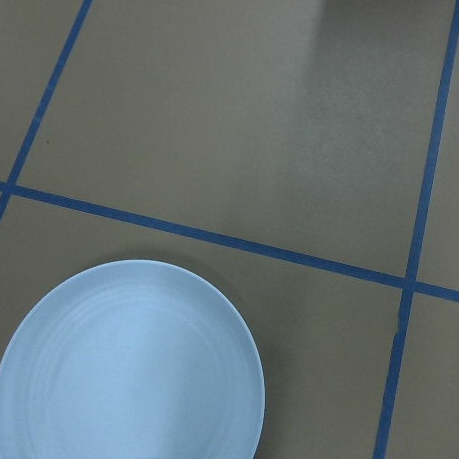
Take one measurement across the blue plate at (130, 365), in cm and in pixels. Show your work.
True span ≈ 22.5 cm
Opposite edges: (2, 359), (259, 359)
Span in pixels = 259 - 2 = 257 px
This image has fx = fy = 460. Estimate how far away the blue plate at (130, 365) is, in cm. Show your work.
Distance from the camera = focal length · true span / span in pixels = 460 · 22.5 / 257 = 40.3 cm
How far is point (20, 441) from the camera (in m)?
0.39
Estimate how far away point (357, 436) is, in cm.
39.8
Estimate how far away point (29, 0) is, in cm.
52.3
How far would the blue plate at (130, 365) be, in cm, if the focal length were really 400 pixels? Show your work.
Distance from the camera = focal length · true span / span in pixels = 400 · 22.5 / 257 = 35.0 cm
